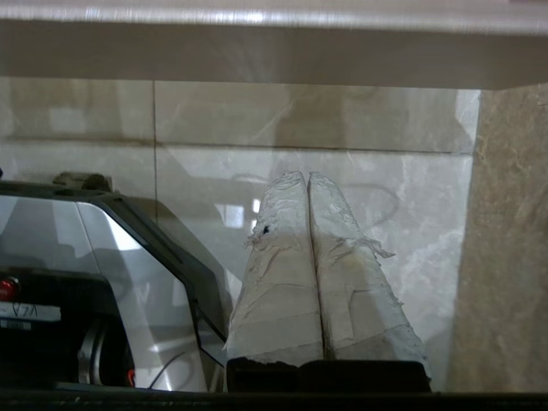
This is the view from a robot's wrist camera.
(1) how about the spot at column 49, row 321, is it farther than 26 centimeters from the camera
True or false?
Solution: True
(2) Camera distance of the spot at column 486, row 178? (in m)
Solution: 0.617 meters
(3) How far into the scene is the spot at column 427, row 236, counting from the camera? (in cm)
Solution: 68.1 centimeters
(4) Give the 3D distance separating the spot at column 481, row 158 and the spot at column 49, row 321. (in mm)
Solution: 697 millimeters
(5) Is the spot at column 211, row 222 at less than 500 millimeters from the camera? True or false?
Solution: False
